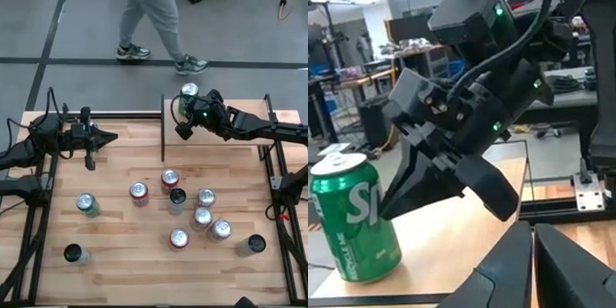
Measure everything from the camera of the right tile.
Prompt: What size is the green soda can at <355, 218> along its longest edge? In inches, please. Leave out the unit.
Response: 5.1

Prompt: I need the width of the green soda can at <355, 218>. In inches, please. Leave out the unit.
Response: 2.1

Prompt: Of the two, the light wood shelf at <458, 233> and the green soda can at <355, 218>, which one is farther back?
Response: light wood shelf

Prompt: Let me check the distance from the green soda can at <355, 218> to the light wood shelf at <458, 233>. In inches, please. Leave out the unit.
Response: 5.2

